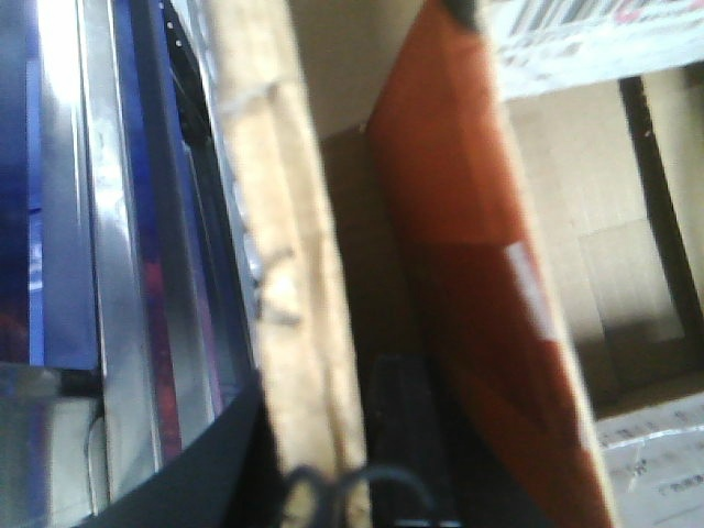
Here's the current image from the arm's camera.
Operator: Figure out whether pixel (131, 485) or pixel (191, 495) is nearer the camera.
Robot: Pixel (191, 495)
Operator: Is it pixel (98, 432) or pixel (508, 498) that's farther from the camera?
Robot: Pixel (98, 432)
Operator: How far is it from pixel (562, 261) over to pixel (508, 498)?
Robot: 0.199 m
Operator: Which has more distance from the camera: pixel (505, 135) or pixel (110, 215)?
Robot: Pixel (110, 215)
Operator: Compute the depth of pixel (562, 261) in camera coordinates.
Robot: 0.247 m
Operator: Say how far pixel (131, 485) is from pixel (191, 495).
Robot: 0.229 m
